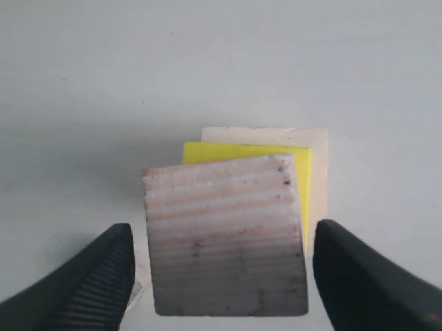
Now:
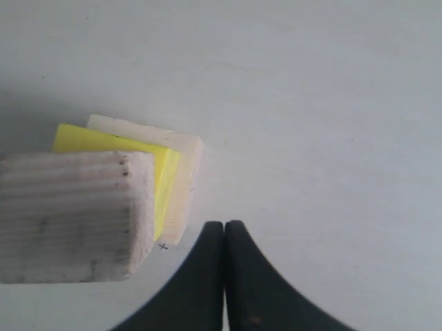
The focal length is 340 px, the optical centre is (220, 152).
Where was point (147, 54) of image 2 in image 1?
[244, 55]
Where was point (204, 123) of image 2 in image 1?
[320, 114]
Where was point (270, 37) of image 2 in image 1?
out of view
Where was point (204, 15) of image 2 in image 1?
out of view
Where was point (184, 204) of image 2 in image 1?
[324, 210]
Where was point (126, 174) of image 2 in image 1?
[288, 182]
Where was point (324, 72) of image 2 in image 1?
out of view
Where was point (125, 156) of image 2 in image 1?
[283, 161]
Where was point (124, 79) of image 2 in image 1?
[225, 87]
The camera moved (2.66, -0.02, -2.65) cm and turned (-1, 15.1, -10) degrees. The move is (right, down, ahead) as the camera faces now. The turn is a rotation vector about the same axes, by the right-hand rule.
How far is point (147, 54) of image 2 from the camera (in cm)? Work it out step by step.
Same point in image 1: (244, 55)
Lens distortion: small
Corrected for the turn = (244, 55) rotated by (1, -15.1, 10) degrees = (171, 45)
Shift in x = 171 - 147 = 24 px
Pixels from centre = 171 - 220 = -49 px
Depth = (focal length * move right - pixels from centre * move ahead) / shift = (340 * 2.66 - (-49) * (-2.65)) / 24 = (904.4 - 129.85) / 24 = 774.55 / 24 = 32.3 cm
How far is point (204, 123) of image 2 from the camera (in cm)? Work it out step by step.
Same point in image 1: (320, 114)
Lens distortion: small
Corrected for the turn = (320, 114) rotated by (1, -15.1, 10) degrees = (233, 119)
Shift in x = 233 - 204 = 29 px
Pixels from centre = 233 - 220 = 13 px
Depth = (focal length * move right - pixels from centre * move ahead) / shift = (340 * 2.66 - 13 * (-2.65)) / 29 = (904.4 - (-34.45)) / 29 = 938.85 / 29 = 32.4 cm
